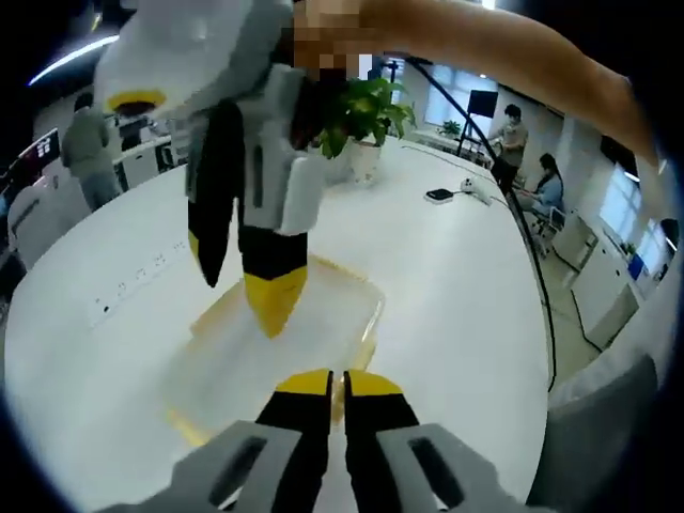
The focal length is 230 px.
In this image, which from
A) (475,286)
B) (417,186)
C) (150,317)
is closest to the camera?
(150,317)

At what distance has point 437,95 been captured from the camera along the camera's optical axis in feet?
11.741

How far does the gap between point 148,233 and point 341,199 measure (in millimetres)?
430

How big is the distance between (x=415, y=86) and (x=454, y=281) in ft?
18.124

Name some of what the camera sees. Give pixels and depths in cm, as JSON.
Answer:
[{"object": "potted plant", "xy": [363, 107], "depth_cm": 39.1}, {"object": "table", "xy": [460, 278], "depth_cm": 31.8}, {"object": "container", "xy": [321, 321], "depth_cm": 24.3}]

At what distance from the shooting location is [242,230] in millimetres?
92

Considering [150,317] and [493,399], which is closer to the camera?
[493,399]

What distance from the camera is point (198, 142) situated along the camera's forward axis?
3.65 inches

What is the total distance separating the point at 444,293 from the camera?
29.1cm

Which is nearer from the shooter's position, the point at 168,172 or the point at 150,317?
the point at 150,317

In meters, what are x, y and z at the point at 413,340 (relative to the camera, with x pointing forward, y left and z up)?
(0.233, -0.084, -0.084)

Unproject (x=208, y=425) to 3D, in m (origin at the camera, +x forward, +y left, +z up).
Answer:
(0.137, 0.115, -0.143)

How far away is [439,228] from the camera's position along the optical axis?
16.97 inches

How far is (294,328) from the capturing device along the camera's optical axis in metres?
0.232

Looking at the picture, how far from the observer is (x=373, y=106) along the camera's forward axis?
39.1cm

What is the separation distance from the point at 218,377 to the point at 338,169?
1.640 ft

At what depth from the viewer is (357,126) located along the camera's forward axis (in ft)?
1.460

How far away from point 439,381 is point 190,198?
0.873 ft
